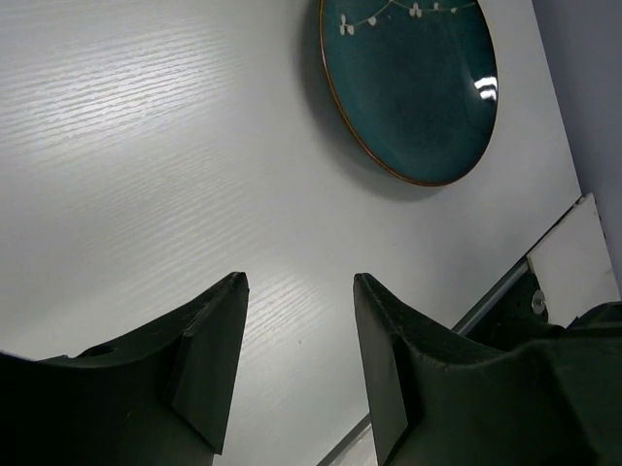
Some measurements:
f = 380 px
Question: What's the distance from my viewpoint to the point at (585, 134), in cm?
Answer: 51.4 cm

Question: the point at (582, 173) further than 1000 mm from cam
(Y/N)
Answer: N

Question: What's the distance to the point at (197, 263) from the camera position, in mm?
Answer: 243 mm

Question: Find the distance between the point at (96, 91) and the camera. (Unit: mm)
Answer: 213 mm

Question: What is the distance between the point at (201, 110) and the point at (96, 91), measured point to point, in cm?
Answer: 6.0 cm

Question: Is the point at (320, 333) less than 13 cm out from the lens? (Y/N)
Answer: N

